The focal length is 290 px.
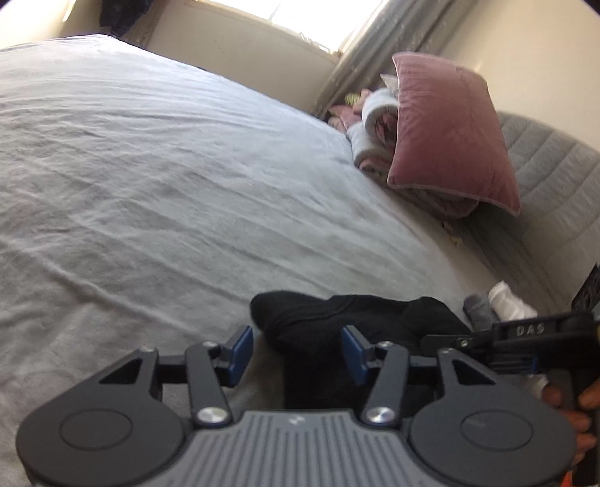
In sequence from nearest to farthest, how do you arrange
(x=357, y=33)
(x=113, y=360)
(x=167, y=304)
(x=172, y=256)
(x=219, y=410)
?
(x=219, y=410) → (x=113, y=360) → (x=167, y=304) → (x=172, y=256) → (x=357, y=33)

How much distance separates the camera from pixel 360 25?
1897 mm

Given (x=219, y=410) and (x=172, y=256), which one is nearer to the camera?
(x=219, y=410)

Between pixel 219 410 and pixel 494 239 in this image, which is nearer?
pixel 219 410

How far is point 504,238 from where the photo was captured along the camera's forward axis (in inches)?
30.86

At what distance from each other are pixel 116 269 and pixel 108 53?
1158mm

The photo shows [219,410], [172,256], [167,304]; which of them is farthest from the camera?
[172,256]

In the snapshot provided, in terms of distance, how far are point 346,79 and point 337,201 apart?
1904 millimetres

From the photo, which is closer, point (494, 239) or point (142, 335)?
point (142, 335)

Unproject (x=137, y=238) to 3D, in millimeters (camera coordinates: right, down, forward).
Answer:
(-138, -6, 216)

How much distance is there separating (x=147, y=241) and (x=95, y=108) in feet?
1.145

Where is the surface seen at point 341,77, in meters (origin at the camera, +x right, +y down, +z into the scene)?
(0.323, -1.306, 1.962)

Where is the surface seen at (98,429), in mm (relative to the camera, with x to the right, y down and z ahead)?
(-46, 41, 42)

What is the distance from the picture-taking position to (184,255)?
232mm

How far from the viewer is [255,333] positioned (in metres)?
0.206

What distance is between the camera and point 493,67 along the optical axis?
4.087ft

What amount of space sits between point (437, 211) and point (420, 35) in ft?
6.286

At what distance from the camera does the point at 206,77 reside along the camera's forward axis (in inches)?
41.05

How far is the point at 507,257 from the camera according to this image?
2.460 ft

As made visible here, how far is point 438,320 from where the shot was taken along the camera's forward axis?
19.8 centimetres

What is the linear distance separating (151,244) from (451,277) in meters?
0.546

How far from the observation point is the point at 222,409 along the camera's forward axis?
5.9cm

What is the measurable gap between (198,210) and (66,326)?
0.633 ft
